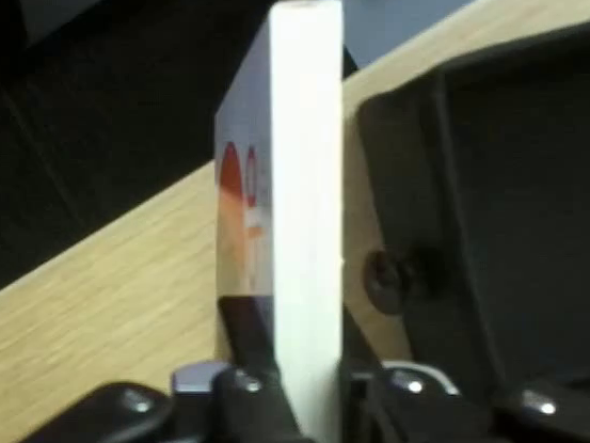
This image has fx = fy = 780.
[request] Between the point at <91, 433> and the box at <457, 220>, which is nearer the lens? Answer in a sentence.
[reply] Checking the box at <457, 220> against the point at <91, 433>, the one with less depth is the point at <91, 433>.
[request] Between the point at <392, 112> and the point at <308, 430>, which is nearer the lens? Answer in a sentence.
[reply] Checking the point at <308, 430> against the point at <392, 112>, the one with less depth is the point at <308, 430>.
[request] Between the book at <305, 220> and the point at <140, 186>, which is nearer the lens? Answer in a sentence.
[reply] Checking the point at <140, 186> against the book at <305, 220>, the one with less depth is the book at <305, 220>.
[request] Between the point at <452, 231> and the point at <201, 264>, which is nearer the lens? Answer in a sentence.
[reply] Checking the point at <201, 264> against the point at <452, 231>, the one with less depth is the point at <452, 231>.
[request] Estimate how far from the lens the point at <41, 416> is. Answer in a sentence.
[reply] The estimated depth of the point at <41, 416> from the camera is 296 millimetres.
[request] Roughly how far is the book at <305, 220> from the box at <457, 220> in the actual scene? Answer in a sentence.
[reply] Between the book at <305, 220> and the box at <457, 220>, the distance is 135 millimetres.
